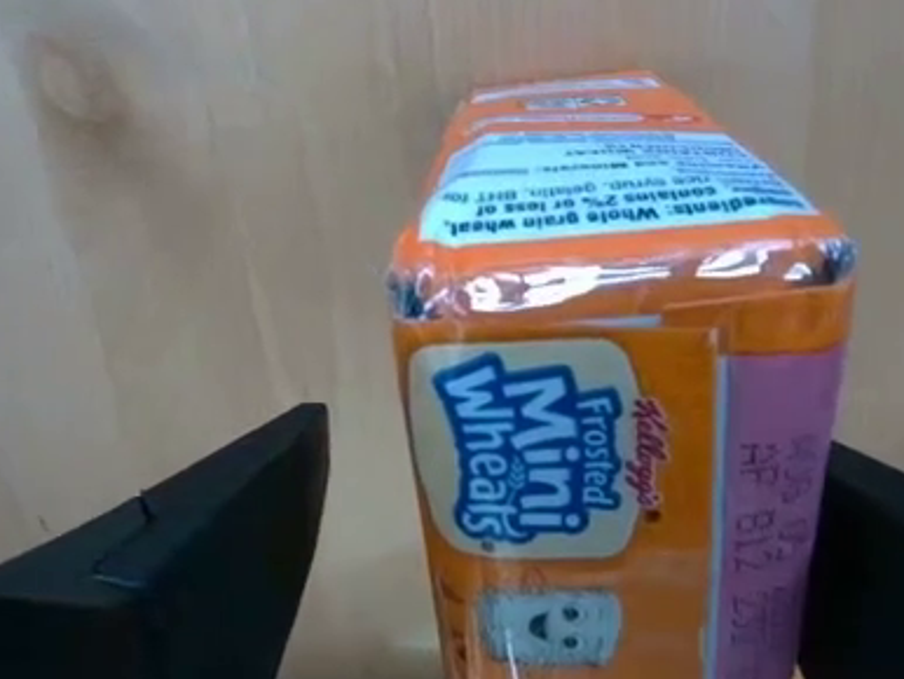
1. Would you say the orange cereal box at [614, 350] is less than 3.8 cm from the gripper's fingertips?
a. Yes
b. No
b.
